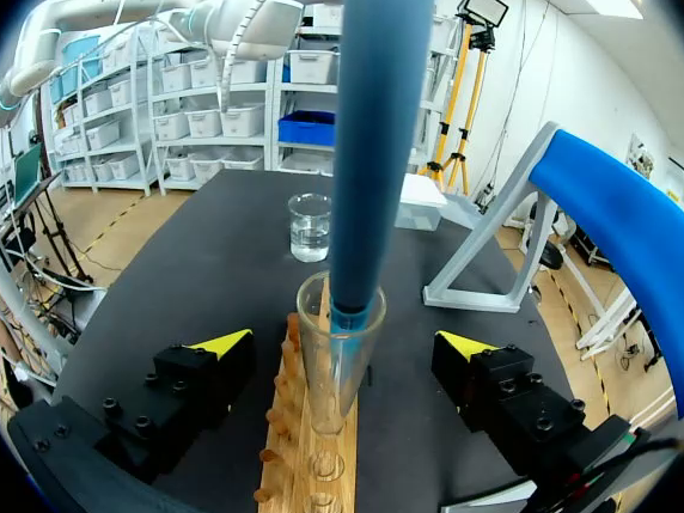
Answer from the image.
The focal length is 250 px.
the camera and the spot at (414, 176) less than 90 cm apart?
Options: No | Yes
Yes

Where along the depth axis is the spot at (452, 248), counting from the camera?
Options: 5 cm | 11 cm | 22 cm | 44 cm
44 cm

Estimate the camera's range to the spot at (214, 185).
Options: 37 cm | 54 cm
54 cm

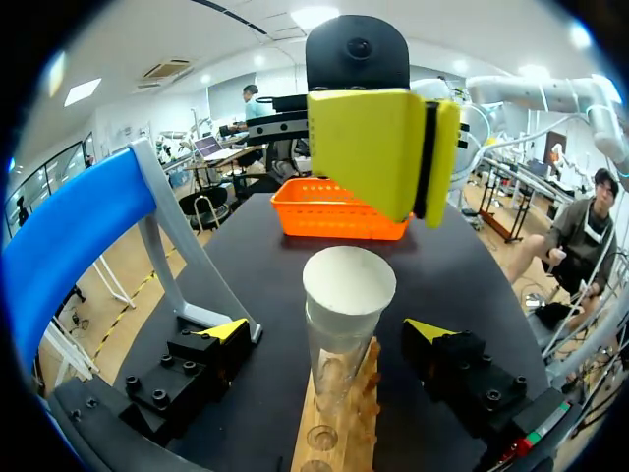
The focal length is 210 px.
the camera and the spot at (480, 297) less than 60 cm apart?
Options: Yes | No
Yes

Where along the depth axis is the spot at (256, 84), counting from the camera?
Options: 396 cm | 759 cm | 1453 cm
396 cm

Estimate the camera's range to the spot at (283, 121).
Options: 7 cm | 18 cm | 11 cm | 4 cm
11 cm

